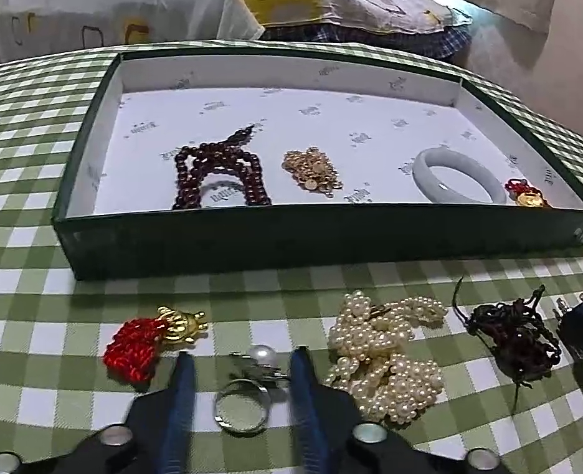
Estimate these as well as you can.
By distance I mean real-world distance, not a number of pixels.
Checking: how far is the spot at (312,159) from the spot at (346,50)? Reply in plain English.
Roughly 0.373 m.
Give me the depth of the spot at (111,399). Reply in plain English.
Close to 0.109 m.
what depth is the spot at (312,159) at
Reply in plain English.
0.220 m or so.
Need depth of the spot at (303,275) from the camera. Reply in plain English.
Estimated at 0.165 m.
